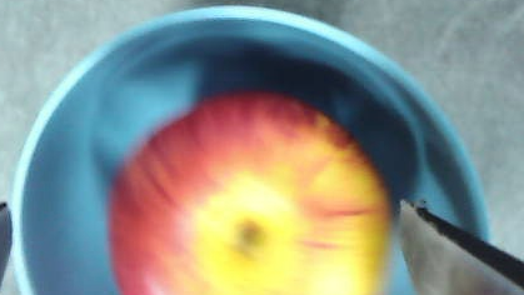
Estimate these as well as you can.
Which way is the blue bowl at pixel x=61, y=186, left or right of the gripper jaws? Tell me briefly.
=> Left.
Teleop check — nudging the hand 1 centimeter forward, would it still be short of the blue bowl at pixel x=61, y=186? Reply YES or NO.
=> YES
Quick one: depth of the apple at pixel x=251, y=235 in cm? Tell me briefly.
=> Close to 13.0 centimeters.
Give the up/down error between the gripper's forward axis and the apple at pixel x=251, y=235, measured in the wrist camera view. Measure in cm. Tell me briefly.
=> 0.2 centimeters down in the tool frame.
